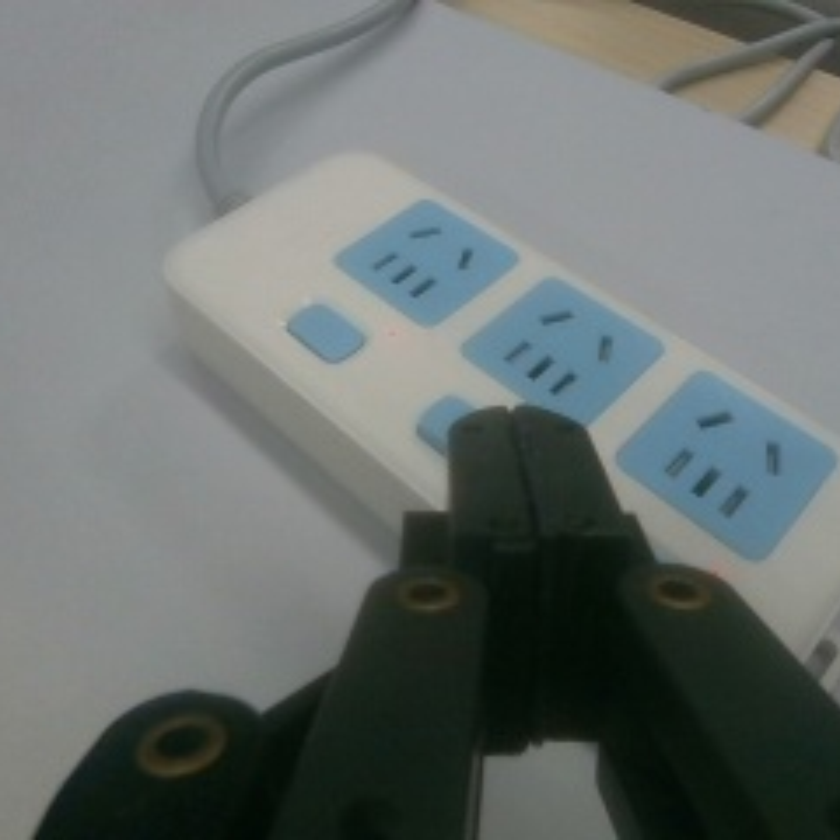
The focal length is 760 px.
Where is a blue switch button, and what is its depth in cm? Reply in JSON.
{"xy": [323, 330], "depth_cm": 17.3}
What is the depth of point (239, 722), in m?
0.059
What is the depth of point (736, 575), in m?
0.139
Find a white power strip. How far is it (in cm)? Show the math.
Pixel: (379, 316)
Edge pixels: (203, 229), (834, 612)
Span in pixels = √((834 - 203)² + (612 - 229)²) = 738 px
Physical span ≈ 16.6 cm
Depth = focal length × physical span / span in pixels = 760 × 16.6 / 738 = 17.1 cm
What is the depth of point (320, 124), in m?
0.273
